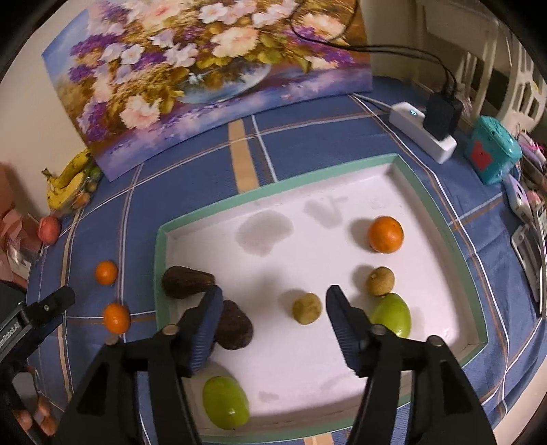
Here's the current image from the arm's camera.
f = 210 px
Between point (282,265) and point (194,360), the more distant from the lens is point (282,265).
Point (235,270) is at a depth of 209 mm.
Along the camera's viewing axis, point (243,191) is 247 mm out.
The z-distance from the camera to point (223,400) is 123 mm.
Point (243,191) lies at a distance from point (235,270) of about 96 mm.
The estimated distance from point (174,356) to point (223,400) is 105 mm.
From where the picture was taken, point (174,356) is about 61 mm away.
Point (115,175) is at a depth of 348 mm.
